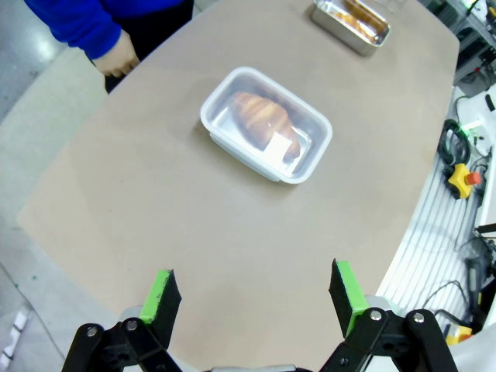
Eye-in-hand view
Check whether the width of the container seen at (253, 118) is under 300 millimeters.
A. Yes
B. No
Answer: A
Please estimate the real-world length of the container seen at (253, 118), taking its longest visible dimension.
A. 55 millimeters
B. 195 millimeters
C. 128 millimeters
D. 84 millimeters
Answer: B
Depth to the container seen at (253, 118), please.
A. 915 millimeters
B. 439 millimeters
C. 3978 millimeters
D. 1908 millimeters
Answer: B
